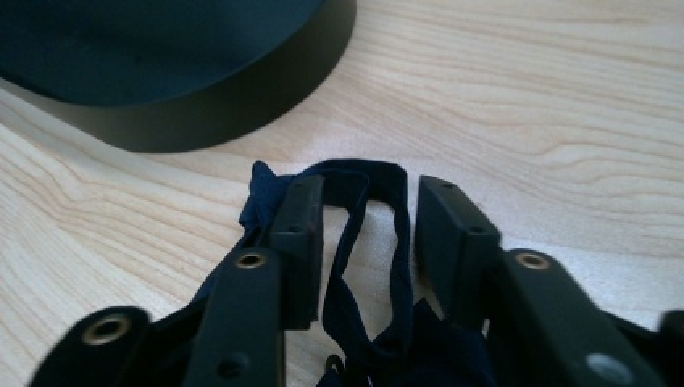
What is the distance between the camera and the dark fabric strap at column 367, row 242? 113 mm
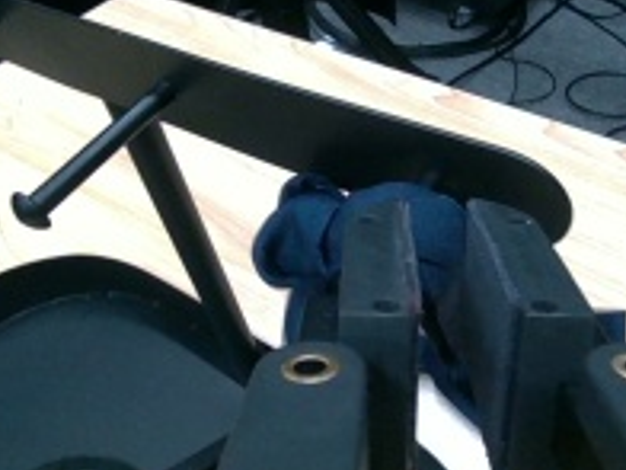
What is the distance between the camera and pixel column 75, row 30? 164 mm
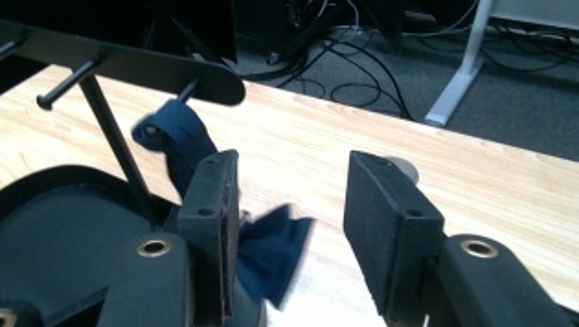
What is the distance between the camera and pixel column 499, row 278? 63 mm
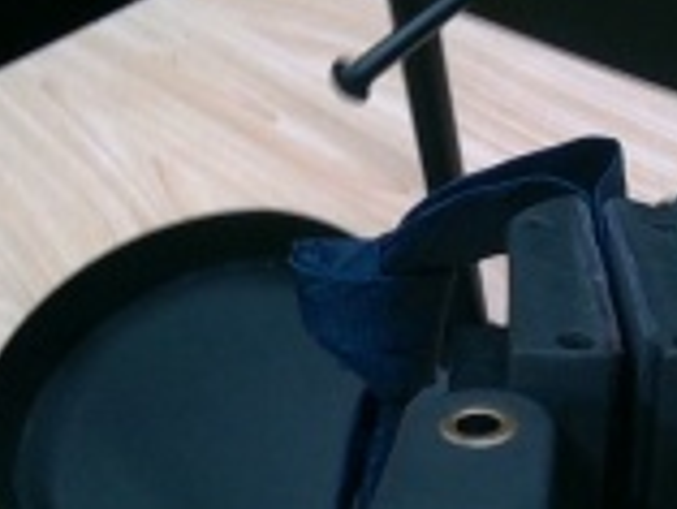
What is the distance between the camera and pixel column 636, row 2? 164 mm
